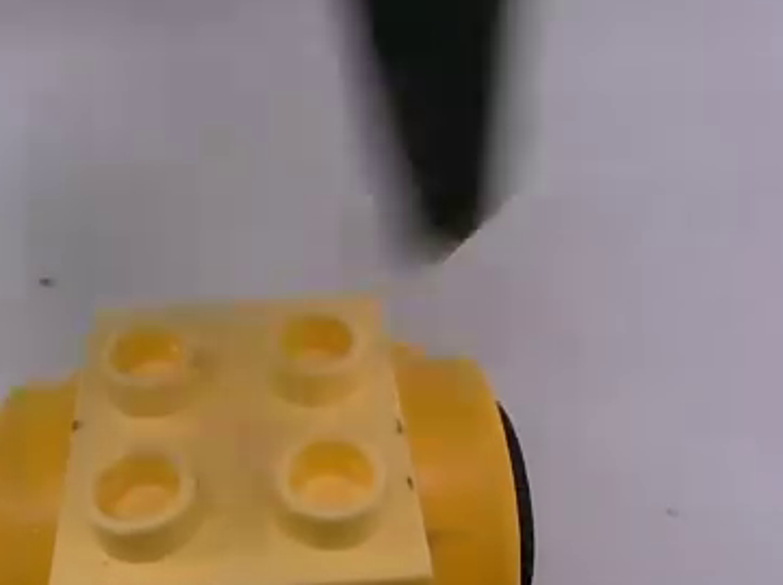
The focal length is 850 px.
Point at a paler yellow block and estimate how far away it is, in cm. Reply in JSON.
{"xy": [241, 547], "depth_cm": 7.2}
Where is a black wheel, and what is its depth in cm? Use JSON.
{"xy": [521, 486], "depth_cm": 9.2}
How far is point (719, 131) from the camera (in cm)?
17.6
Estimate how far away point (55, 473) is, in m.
0.087
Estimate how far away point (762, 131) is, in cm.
17.5
